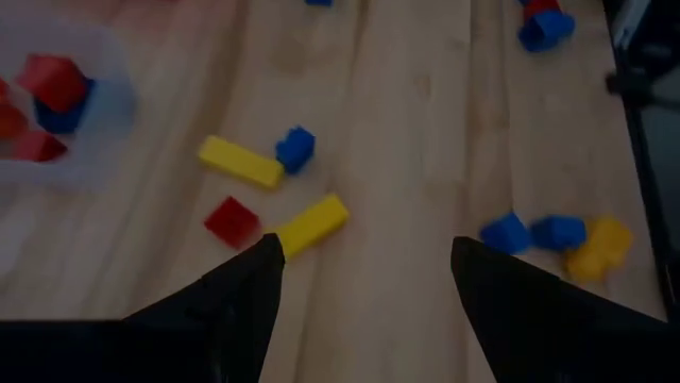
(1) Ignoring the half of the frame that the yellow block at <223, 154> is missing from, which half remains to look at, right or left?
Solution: Left
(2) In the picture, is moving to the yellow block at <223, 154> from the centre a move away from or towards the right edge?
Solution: Away from
